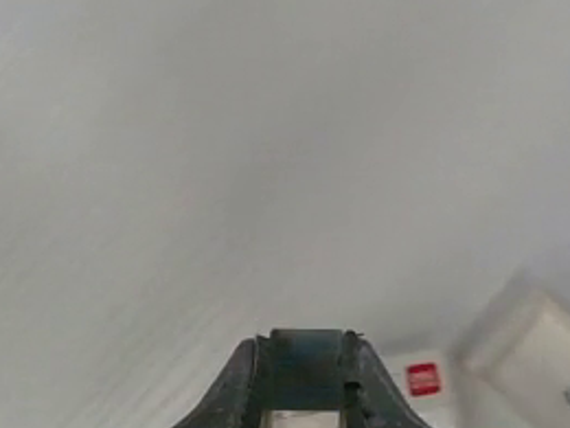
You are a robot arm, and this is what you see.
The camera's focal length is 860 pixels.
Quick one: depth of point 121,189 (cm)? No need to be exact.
26 centimetres.
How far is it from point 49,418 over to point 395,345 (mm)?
101 millimetres.
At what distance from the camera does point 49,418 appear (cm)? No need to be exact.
25 centimetres.
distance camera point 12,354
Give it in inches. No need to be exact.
10 inches.
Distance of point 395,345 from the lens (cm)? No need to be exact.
24 centimetres.
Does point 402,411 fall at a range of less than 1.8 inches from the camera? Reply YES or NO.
NO.
